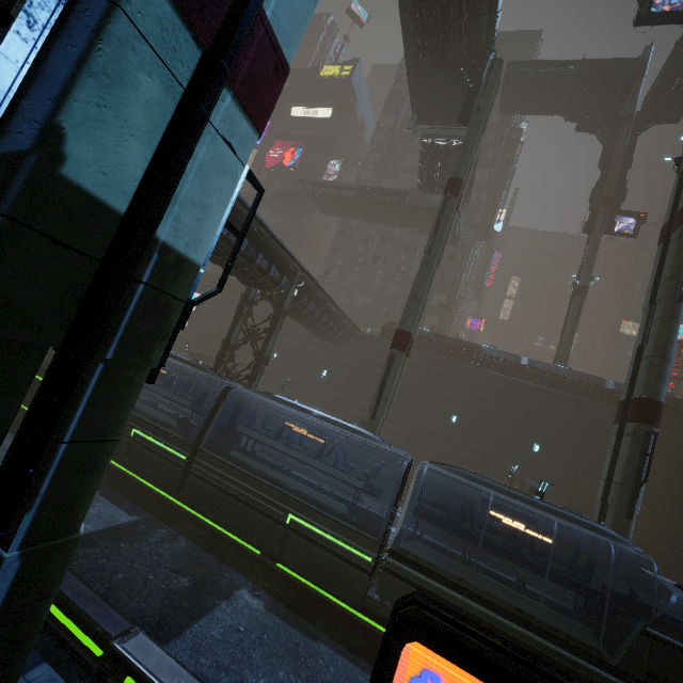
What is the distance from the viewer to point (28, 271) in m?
2.82

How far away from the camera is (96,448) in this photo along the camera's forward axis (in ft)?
12.7

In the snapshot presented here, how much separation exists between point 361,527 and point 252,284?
13.5m

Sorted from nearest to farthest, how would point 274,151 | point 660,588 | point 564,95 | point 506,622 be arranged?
1. point 506,622
2. point 660,588
3. point 564,95
4. point 274,151

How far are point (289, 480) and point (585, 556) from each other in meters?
13.0

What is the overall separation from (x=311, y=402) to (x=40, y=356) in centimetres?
2929

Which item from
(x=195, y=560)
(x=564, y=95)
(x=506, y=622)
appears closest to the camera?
(x=506, y=622)

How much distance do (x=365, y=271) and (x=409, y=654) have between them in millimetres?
38584

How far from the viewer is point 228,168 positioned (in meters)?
4.38

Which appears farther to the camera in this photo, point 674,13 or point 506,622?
point 674,13

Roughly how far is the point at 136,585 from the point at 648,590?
29935 millimetres

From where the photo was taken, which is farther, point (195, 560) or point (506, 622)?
point (195, 560)

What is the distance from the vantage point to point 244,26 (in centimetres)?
385

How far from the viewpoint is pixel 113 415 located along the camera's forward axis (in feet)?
12.9

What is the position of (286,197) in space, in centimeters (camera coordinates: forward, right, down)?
(4097, -659, -1722)

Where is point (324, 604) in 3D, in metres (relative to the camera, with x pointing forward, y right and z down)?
(12.20, -0.59, 9.39)

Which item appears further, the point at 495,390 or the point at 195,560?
the point at 495,390

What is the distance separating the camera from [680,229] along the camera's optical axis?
15.0 m

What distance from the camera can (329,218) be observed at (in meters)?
61.4

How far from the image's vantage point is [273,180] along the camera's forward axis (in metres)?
53.4

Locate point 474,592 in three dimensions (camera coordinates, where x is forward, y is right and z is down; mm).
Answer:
(10047, 3909, 7394)

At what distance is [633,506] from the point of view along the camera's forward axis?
42.1 feet

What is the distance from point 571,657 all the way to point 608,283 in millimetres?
91826
